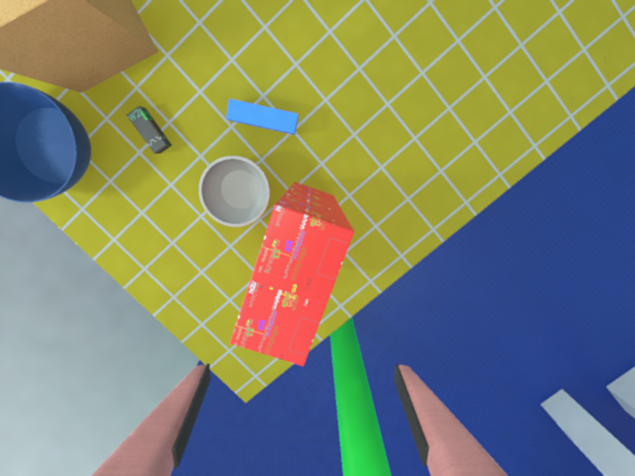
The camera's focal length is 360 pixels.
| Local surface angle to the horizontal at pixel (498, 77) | 0 deg |
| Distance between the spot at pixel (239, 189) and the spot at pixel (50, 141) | 24.1 centimetres |
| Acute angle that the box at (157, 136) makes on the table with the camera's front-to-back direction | 30 deg |
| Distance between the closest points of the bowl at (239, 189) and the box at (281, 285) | 2.1 centimetres |
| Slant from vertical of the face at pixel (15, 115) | 27 deg |
